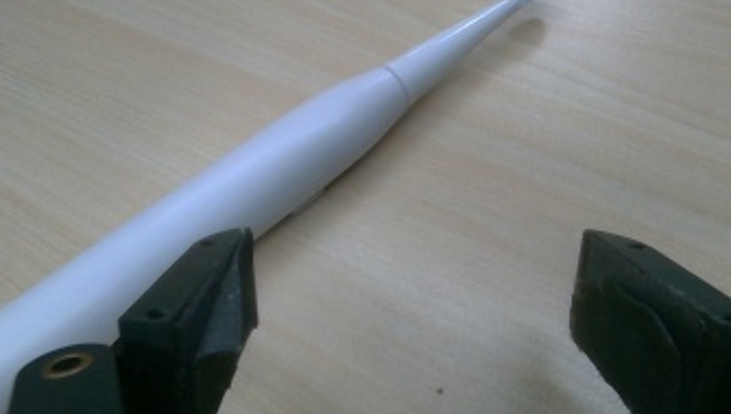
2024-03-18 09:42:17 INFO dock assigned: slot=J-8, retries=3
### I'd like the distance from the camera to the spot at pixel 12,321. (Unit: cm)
11.8 centimeters

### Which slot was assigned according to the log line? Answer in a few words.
Slot J-8

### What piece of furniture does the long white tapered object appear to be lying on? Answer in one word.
Table

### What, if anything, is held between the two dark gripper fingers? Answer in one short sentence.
The gripper fingers are apart and are not holding anything.

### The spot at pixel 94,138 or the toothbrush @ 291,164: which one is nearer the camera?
the toothbrush @ 291,164

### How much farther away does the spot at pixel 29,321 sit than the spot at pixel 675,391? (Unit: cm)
5.1 centimeters

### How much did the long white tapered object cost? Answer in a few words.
Can't tell from the photo.

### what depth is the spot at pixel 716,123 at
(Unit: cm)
15.0 centimeters

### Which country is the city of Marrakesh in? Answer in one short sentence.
Marrakesh is in Morocco.

